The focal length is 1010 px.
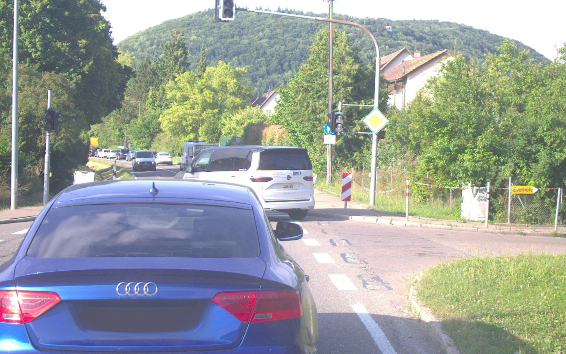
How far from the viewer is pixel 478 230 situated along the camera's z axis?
25110 mm

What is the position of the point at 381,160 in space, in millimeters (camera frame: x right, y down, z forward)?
(4448, -581, 45020)

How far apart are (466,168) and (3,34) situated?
47.5 m

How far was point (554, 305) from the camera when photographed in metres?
10.4

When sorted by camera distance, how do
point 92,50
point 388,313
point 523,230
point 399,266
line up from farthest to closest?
1. point 92,50
2. point 523,230
3. point 399,266
4. point 388,313

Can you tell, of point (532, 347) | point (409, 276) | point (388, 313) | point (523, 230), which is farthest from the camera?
point (523, 230)

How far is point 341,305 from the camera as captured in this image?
1081cm

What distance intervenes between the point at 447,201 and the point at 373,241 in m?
14.3

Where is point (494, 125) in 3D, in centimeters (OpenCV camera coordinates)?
(596, -132, 2816)

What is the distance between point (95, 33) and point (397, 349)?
214 ft

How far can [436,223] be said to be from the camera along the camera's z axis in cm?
2529

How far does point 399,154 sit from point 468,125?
56.1ft

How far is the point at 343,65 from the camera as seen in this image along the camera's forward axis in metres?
53.0

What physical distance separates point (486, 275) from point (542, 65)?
56.1 ft

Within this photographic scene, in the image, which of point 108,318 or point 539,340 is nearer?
point 108,318

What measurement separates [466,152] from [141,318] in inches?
947

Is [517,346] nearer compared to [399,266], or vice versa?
[517,346]

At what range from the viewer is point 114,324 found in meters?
4.65

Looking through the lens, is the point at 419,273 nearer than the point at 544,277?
No

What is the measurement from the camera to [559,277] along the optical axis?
1325cm

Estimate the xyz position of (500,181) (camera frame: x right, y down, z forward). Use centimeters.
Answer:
(592, 23, 2734)

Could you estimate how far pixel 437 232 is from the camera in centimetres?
2354

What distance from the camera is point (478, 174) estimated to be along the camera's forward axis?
89.5 ft
